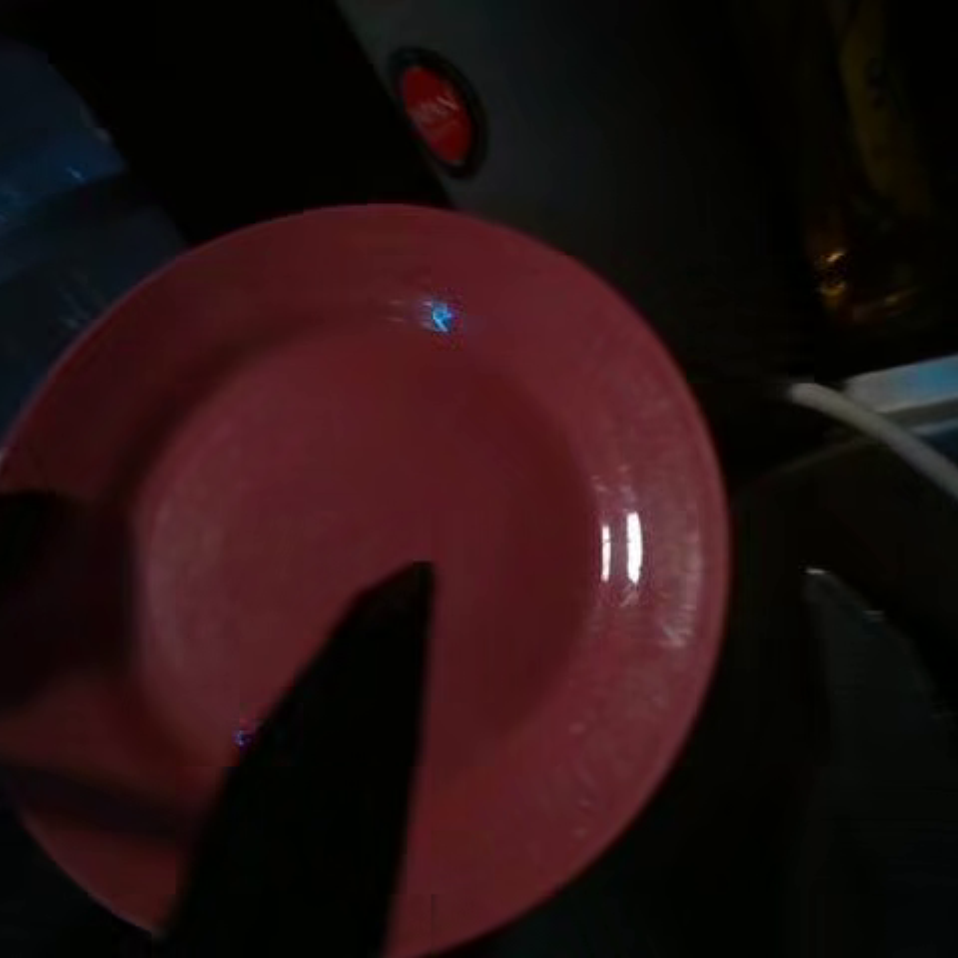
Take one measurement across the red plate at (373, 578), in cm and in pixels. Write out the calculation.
Physical size ~ 18.3 cm
Opposite edges: (70, 544), (720, 617)
Apparent size = sqrt((720 - 70)**2 + (617 - 544)**2) = 654 px
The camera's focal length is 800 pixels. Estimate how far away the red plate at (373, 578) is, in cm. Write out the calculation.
Distance from the camera = focal length * physical size / apparent size = 800 * 18.3 / 654 = 22.4 cm
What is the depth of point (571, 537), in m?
0.231
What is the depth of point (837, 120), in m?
0.322
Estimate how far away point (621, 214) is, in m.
0.305
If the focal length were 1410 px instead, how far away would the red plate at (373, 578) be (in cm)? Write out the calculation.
Distance from the camera = focal length * physical size / apparent size = 1410 * 18.3 / 654 = 39.5 cm
